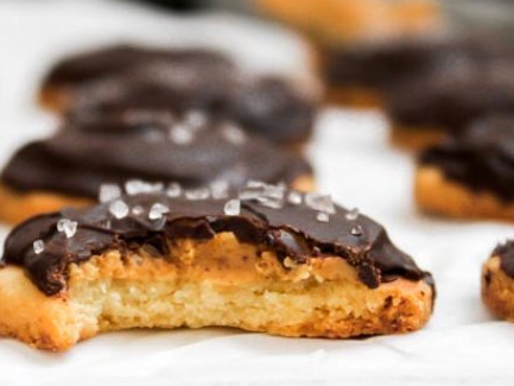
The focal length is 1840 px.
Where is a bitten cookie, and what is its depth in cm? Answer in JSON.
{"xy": [204, 269], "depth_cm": 24.1}
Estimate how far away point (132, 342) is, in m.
0.24
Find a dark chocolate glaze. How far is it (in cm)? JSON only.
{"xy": [203, 225], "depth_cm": 24.1}
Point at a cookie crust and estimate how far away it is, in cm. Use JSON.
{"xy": [204, 297], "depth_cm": 24.1}
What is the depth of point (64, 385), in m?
0.23
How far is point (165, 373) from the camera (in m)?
0.23
